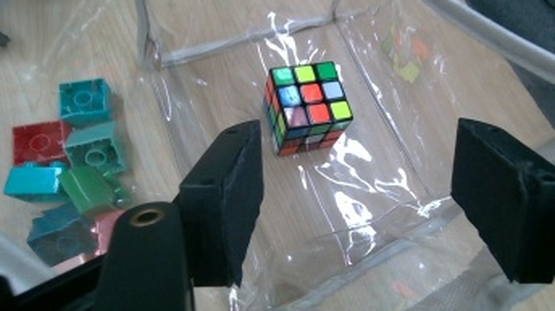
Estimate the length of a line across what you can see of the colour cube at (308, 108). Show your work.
Real span ~ 7.1 cm
Edges: (300, 65), (315, 147)
Span in pixels = sqrt((315 - 300)**2 + (147 - 65)**2) = 83 px
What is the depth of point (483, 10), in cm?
142.2
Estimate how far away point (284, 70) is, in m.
0.278
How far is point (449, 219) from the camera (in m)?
0.311
